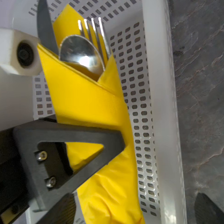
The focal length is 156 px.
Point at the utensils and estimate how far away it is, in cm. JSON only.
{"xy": [85, 49], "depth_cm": 11.4}
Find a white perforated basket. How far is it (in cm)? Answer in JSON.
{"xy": [162, 88], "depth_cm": 9.2}
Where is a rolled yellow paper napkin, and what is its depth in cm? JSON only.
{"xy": [102, 100], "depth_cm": 11.4}
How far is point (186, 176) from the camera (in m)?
0.192
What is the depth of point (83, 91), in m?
0.112
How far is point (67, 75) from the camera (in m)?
0.110
